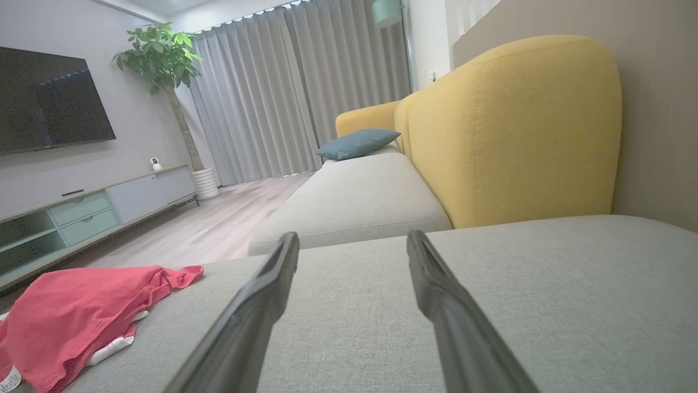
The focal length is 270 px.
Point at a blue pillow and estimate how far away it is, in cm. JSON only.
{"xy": [362, 142], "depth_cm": 176.4}
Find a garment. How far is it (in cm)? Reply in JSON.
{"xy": [76, 309], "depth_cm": 34.4}
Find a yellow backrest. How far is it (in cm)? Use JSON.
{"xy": [512, 121], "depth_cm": 50.4}
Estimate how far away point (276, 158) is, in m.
3.973
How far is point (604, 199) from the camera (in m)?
0.541
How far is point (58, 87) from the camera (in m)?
2.030
